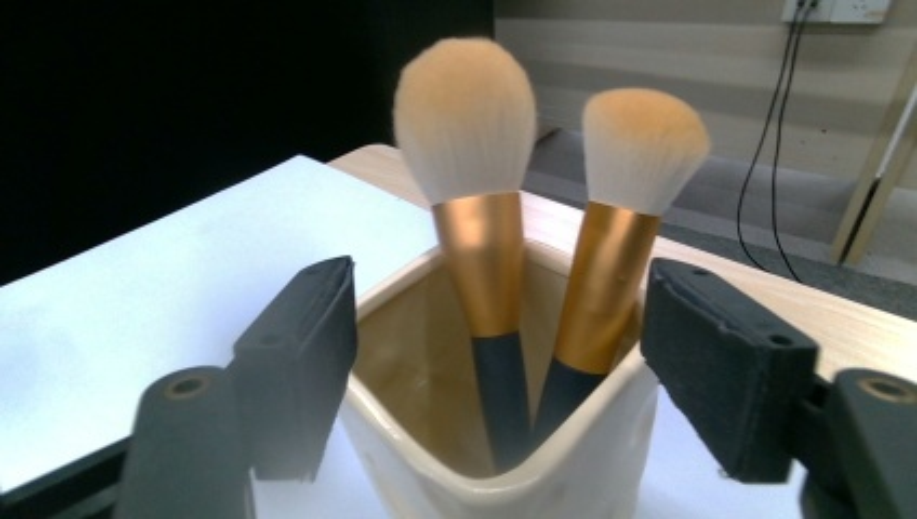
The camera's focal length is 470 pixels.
Determine the length of the gold ferrule located at (479, 221). Measure in centimeters.

I'd say 4.3 cm.

i need the depth for the gold ferrule located at (479, 221)
Measure in centimeters.

Looks like 14.6 cm.

Compared to 0.9 cm, is the gold ferrule located at (479, 221) wider?

yes

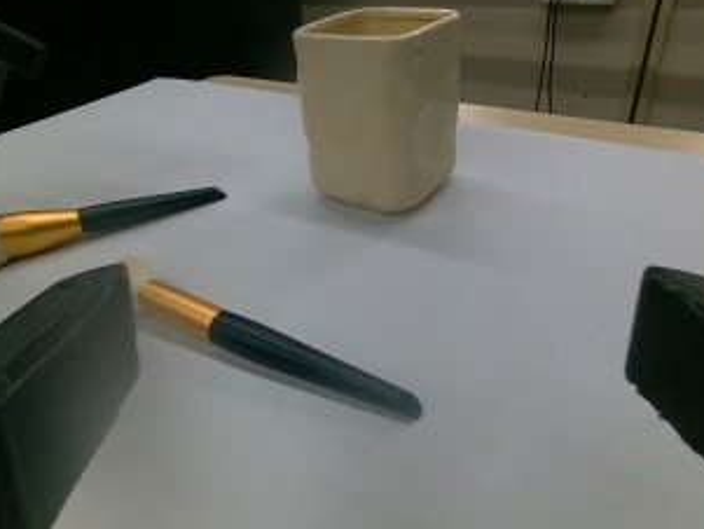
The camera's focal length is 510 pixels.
Determine the length of the cup. Measure in centimeters.

I'd say 13.6 cm.

i need the depth for the cup
Measure in centimeters.

Looks like 26.4 cm.

Compared to 4.4 cm, is the cup wider?

yes

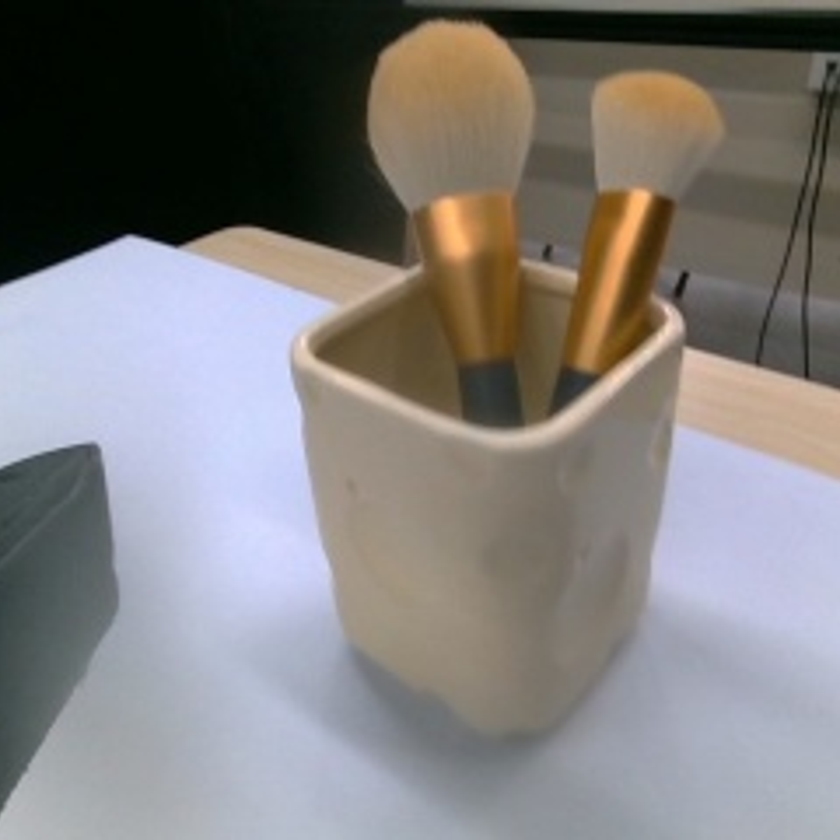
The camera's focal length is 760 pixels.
i need the depth for the cream square cup
Measure in centimeters.

Looks like 16.4 cm.

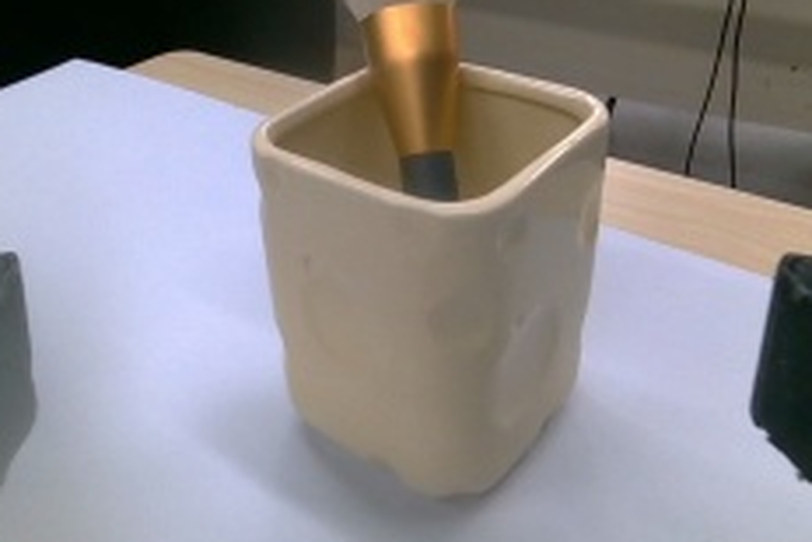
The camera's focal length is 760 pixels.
i need the depth for the cream square cup
Measure in centimeters.

Looks like 18.4 cm.

